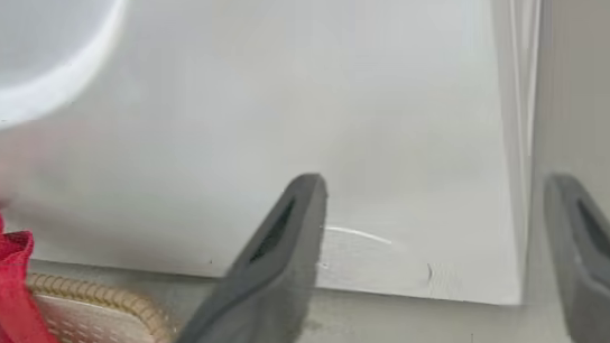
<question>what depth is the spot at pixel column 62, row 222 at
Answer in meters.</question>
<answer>0.46 m</answer>
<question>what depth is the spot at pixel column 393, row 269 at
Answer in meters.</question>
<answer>0.37 m</answer>
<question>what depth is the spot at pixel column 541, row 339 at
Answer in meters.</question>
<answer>0.40 m</answer>
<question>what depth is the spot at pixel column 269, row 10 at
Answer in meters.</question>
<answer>0.22 m</answer>
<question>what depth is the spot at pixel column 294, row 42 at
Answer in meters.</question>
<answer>0.23 m</answer>
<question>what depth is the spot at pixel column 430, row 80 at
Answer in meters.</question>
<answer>0.22 m</answer>
